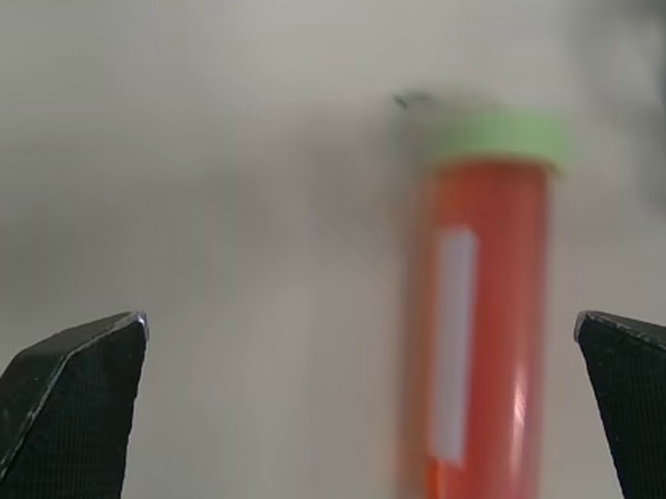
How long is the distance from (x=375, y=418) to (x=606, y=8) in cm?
13.8

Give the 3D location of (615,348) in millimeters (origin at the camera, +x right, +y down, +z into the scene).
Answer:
(40, 14, 90)

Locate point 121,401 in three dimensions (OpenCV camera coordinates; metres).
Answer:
(-0.030, 0.022, 0.087)

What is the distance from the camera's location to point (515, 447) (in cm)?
15.4

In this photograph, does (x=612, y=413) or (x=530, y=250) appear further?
(x=530, y=250)

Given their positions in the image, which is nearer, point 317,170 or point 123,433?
point 123,433

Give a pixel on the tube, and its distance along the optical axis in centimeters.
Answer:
(471, 358), 15.7 centimeters

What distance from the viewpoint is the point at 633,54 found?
0.190 metres

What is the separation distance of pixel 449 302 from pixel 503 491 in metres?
0.048

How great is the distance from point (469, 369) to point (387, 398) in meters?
0.027

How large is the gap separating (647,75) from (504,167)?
65 millimetres

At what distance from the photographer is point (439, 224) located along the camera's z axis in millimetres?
163

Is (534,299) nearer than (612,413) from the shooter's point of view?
No

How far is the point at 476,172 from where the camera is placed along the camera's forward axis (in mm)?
160

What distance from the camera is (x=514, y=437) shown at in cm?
15.4

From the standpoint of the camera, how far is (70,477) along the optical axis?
0.225 feet

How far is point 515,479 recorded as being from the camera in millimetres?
153

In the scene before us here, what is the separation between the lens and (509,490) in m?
0.152
